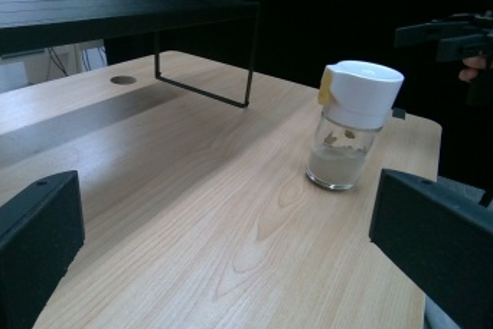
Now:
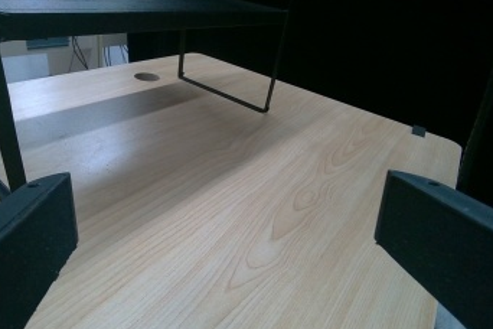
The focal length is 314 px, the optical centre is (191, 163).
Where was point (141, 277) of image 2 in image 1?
[125, 294]
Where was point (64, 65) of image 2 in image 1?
[42, 73]
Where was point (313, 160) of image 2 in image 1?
[296, 153]
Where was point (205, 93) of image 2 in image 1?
[183, 91]
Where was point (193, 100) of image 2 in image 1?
[172, 100]
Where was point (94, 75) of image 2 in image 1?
[69, 83]
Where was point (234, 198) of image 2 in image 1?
[217, 200]
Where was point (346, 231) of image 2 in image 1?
[332, 224]
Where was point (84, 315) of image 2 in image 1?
out of view
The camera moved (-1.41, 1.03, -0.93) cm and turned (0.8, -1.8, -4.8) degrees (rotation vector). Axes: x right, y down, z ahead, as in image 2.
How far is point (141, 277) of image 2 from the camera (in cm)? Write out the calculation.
Same point in image 1: (125, 294)
Lens distortion: small
With the camera's turn undone = (125, 294) rotated by (-0.8, 1.8, 4.8) degrees = (124, 293)
Disparity in x = 124 - 141 = -17 px
Pixels from centre = 124 - 191 = -67 px
Depth = (focal length * move right - pixels from centre * move ahead) / disparity = (314 * (-1.41) - (-67) * (-0.93)) / (-17) = (-442.74 - 62.31) / (-17) = -505.05 / (-17) = 29.7 cm
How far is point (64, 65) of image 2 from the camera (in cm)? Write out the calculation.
Same point in image 1: (42, 73)
Lens distortion: small
With the camera's turn undone = (42, 73) rotated by (-0.8, 1.8, 4.8) degrees = (62, 67)
Disparity in x = 62 - 64 = -2 px, too small to triangulate
Depth by eye ≈ 187.7 cm
